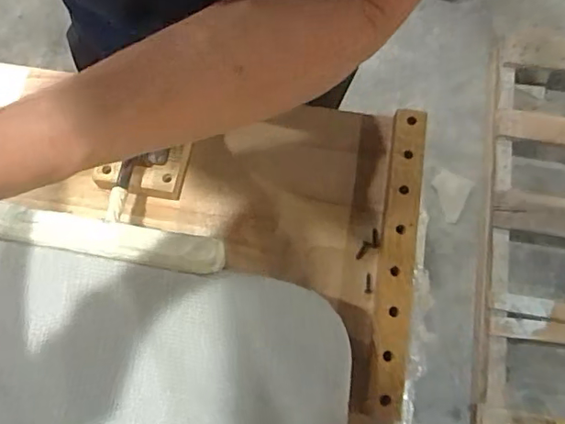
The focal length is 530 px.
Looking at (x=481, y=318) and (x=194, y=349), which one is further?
(x=481, y=318)

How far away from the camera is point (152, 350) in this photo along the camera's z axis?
42.0cm

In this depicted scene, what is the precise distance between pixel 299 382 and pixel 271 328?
0.157ft

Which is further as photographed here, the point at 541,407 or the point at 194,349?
the point at 541,407

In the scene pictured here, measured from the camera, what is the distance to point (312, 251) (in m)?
0.519

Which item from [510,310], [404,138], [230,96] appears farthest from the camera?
[510,310]

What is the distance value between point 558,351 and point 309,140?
908mm

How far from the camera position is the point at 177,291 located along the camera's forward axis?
1.417ft

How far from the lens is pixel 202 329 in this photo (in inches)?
16.73

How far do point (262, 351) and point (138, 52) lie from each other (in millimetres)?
267

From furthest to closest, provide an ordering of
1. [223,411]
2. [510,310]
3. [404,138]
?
1. [510,310]
2. [404,138]
3. [223,411]

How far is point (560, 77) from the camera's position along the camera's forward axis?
145.8cm

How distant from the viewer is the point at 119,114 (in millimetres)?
224

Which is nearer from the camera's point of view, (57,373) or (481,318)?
(57,373)

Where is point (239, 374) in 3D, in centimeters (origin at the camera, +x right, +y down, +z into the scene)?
(-3.4, 13.0, 42.0)

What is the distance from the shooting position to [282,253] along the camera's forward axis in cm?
51.9

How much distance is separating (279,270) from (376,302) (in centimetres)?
9.6

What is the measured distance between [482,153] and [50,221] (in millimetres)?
1158

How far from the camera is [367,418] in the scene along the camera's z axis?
46.1cm

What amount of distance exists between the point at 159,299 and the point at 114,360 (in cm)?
5.9

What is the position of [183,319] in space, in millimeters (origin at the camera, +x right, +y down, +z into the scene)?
(-80, 88, 426)

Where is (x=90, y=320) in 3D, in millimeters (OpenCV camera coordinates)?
(-158, 89, 425)

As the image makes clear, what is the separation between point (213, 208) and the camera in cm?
53.3
